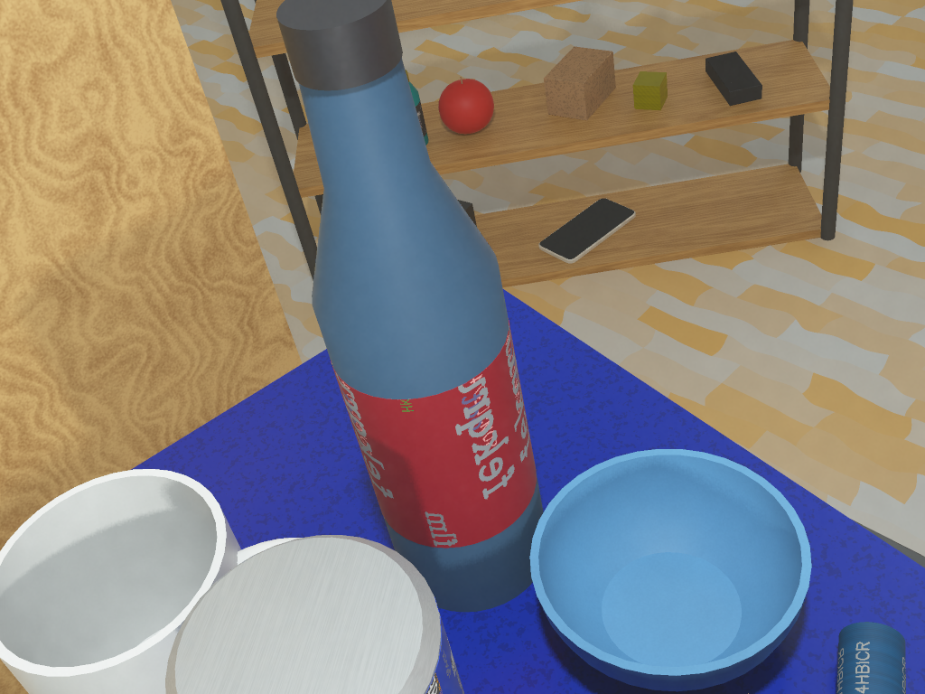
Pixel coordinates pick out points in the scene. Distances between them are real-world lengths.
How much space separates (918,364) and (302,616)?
1325 millimetres

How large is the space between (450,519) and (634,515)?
8.0 cm

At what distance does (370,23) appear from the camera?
27.3cm

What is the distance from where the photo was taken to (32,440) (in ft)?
2.048

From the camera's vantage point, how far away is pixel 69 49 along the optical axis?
1.810ft

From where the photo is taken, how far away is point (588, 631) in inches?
15.18

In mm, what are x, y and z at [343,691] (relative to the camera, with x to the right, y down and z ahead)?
(-29, 86, 269)

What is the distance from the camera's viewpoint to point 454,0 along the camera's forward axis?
1426 millimetres

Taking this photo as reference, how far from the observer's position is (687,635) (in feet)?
1.261

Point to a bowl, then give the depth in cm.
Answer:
(670, 568), 40.6 cm

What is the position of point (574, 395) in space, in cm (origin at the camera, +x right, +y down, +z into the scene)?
(5.0, 2.2, 48.7)

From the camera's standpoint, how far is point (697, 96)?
5.172 ft

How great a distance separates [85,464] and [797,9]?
1.328 m

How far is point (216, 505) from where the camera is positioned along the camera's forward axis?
35.5cm

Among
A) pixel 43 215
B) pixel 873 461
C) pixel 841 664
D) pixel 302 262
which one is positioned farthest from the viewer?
pixel 302 262

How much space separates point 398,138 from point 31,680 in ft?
0.634

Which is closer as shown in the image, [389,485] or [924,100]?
[389,485]

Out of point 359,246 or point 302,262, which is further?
point 302,262
